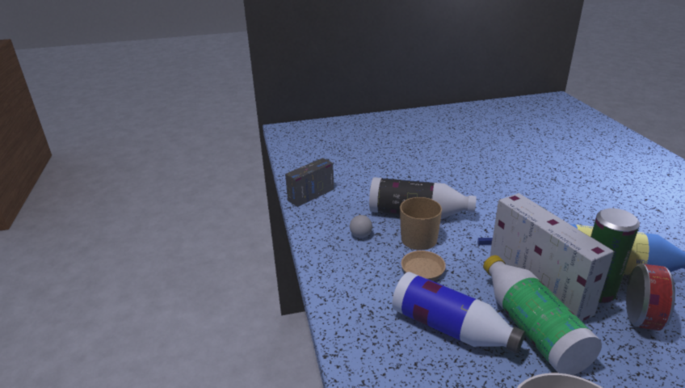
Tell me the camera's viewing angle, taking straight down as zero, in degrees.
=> 59
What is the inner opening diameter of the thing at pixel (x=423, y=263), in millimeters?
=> 65
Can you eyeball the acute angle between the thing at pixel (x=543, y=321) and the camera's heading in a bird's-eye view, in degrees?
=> 17
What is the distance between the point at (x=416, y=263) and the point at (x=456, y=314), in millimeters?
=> 173
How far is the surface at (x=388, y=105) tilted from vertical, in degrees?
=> 0
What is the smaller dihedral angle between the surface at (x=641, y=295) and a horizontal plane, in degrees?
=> 89
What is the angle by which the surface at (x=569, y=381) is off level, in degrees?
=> 88
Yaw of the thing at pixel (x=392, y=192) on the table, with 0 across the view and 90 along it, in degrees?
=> 13
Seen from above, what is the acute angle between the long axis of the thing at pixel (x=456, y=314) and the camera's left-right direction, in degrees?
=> 36
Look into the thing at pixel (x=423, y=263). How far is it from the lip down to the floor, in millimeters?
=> 10
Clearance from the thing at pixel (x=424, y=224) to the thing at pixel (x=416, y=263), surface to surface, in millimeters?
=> 17
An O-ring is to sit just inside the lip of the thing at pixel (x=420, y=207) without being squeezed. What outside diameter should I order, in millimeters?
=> 65
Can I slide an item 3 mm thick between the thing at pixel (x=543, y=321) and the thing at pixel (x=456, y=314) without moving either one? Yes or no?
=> Yes.
